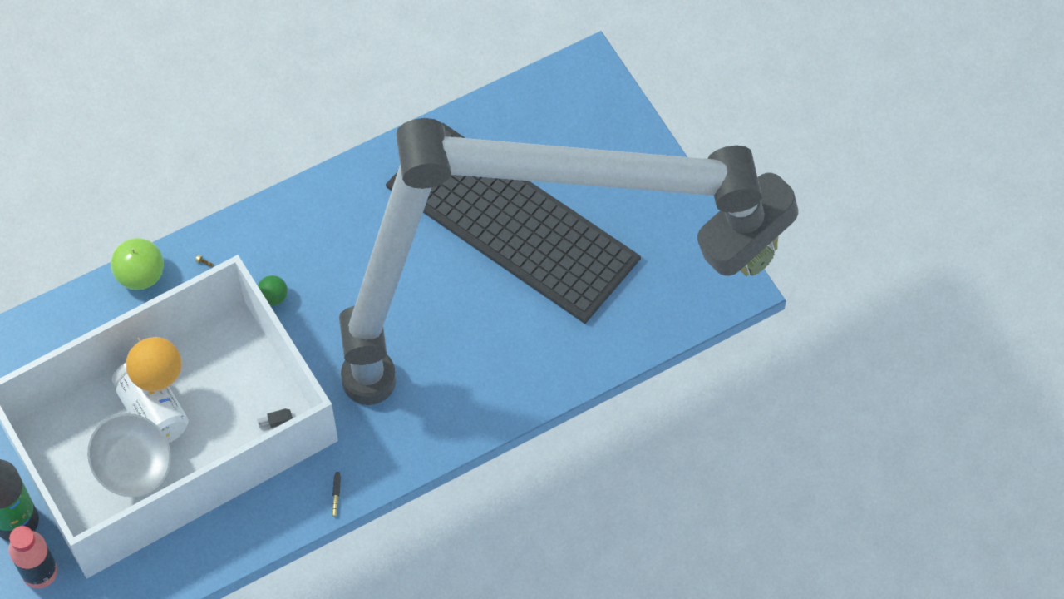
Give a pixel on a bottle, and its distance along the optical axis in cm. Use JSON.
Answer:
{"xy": [32, 557], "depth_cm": 298.4}

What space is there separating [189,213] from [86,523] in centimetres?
119.8

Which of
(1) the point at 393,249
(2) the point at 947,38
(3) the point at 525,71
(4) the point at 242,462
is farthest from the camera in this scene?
(2) the point at 947,38

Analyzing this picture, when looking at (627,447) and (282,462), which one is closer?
(282,462)

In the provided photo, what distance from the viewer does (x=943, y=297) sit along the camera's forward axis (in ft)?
13.577

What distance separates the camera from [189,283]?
3.137 meters

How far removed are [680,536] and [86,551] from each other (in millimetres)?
1240

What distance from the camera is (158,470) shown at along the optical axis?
3.093 metres

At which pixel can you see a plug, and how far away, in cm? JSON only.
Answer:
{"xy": [275, 418], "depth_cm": 316.1}

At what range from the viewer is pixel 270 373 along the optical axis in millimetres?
3205

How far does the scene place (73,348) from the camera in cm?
309.7

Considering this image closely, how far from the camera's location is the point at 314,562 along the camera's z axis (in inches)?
153.80

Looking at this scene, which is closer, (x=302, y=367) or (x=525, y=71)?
(x=302, y=367)

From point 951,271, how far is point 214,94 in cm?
138.9

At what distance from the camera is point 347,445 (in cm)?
316.0

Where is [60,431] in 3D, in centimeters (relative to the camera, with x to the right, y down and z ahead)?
(-64.1, 17.9, 316.5)

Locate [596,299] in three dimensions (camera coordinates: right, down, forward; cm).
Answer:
(9.0, 0.1, 324.6)

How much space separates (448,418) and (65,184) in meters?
1.343

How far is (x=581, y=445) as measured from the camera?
400.6 cm
